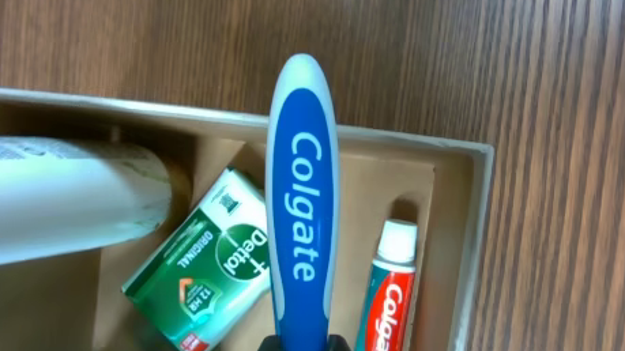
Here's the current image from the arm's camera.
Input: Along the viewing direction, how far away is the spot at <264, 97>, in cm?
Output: 23.9 centimetres
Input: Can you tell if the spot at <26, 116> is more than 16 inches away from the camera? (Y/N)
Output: N
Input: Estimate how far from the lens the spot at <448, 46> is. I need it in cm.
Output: 22.5 centimetres
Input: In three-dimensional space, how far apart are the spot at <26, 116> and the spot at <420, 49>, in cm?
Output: 18.0 centimetres
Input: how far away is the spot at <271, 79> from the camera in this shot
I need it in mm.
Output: 238 millimetres
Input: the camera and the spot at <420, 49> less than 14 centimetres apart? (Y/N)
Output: N
